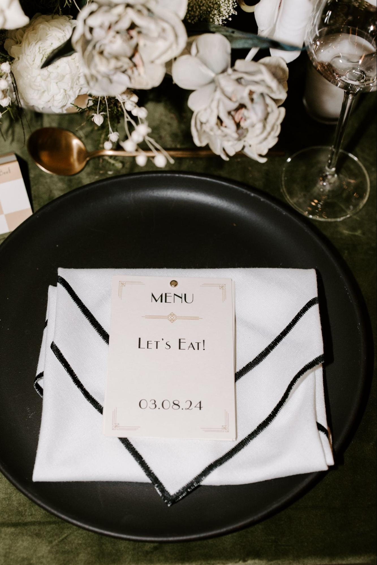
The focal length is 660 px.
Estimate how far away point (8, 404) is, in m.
0.457
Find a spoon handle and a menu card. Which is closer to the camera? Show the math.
Spoon handle: pixel (169, 152), depth ≈ 56.7 cm
Menu card: pixel (170, 359), depth ≈ 44.9 cm
Comparison: 44.9 < 56.7
Answer: menu card
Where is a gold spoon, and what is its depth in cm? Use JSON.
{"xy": [77, 155], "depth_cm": 56.6}
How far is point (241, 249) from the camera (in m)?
0.506
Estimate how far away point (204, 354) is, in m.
0.450
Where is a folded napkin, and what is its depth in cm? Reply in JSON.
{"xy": [259, 388], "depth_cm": 44.5}
